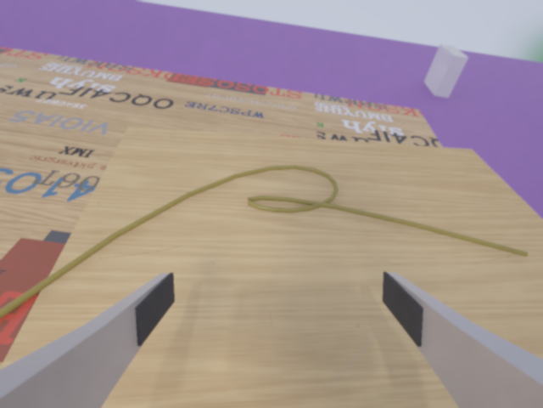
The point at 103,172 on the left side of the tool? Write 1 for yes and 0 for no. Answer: 1
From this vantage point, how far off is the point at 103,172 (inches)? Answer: 10 inches from the camera.
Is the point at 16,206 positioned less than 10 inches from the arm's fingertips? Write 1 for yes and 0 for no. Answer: 1
